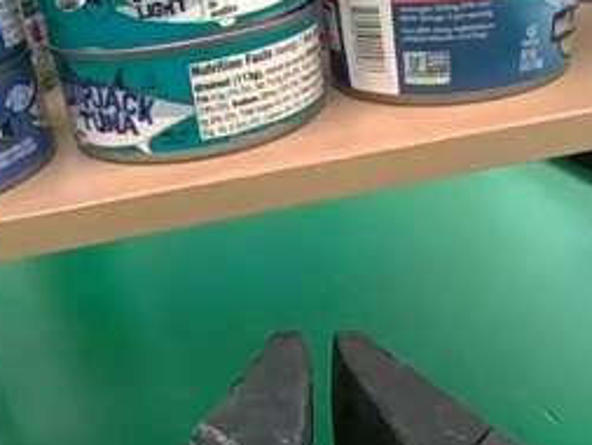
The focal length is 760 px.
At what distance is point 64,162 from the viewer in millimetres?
236

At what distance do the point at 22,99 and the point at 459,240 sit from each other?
29.5 centimetres

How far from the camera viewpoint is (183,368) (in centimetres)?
37.4

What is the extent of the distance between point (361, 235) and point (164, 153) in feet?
0.87

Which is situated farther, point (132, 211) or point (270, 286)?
point (270, 286)

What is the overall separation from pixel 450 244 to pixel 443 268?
27mm

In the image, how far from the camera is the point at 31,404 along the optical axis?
361 millimetres

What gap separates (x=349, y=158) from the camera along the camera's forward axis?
0.21 m

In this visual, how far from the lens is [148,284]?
0.45m

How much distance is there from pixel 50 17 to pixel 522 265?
0.29m

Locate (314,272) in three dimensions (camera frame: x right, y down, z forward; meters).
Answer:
(0.010, 0.030, 0.444)

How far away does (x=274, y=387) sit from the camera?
0.08 metres

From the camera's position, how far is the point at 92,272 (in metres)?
0.47

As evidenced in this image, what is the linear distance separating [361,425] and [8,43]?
0.18 meters

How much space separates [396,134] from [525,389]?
16.2 centimetres

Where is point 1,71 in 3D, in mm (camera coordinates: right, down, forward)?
(-85, -43, 215)

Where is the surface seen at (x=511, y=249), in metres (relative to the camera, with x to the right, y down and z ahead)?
(0.122, 0.016, 0.438)

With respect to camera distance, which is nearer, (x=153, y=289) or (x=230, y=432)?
(x=230, y=432)

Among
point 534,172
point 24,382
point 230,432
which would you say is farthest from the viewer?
point 534,172

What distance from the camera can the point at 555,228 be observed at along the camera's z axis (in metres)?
0.45

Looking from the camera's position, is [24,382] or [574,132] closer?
[574,132]

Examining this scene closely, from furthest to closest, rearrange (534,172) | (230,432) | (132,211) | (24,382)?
(534,172) → (24,382) → (132,211) → (230,432)

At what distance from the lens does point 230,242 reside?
1.603 feet
